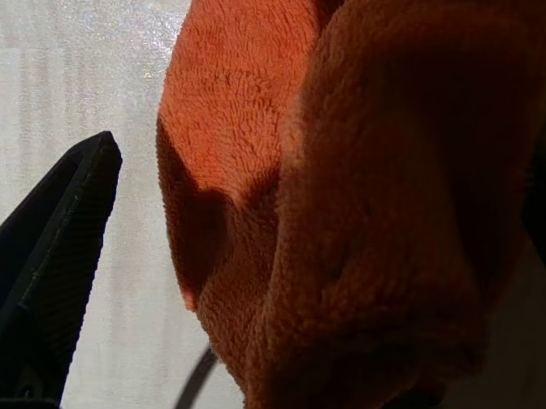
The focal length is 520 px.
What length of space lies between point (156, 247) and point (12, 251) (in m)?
0.101

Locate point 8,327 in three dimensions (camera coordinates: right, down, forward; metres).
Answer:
(-0.037, 0.017, 0.074)

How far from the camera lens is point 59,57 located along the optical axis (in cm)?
16.9

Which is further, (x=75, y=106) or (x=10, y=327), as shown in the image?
(x=75, y=106)

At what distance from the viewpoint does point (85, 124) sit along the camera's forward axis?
17.5 cm

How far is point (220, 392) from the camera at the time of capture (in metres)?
0.204

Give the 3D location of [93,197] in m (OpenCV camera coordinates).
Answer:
(-0.037, -0.001, 0.107)

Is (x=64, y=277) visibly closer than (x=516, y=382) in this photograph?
Yes

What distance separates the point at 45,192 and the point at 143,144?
3.11 inches

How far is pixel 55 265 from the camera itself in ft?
0.290

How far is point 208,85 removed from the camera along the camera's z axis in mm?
120

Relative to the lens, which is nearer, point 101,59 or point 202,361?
point 101,59

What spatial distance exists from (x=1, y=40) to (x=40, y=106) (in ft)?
0.079

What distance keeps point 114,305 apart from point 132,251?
24 mm

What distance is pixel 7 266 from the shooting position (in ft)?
0.277

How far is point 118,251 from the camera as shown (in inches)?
7.45

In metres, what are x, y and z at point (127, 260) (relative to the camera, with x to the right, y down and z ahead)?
(-0.052, 0.020, 0.190)

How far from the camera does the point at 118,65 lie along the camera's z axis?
168 mm

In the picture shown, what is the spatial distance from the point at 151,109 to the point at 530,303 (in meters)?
0.143

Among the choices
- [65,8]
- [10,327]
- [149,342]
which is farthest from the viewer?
[149,342]

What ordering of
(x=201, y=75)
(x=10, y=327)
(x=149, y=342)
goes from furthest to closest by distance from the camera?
(x=149, y=342)
(x=201, y=75)
(x=10, y=327)

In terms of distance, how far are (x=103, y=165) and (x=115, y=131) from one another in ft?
0.212

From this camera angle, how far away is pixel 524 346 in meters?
0.186
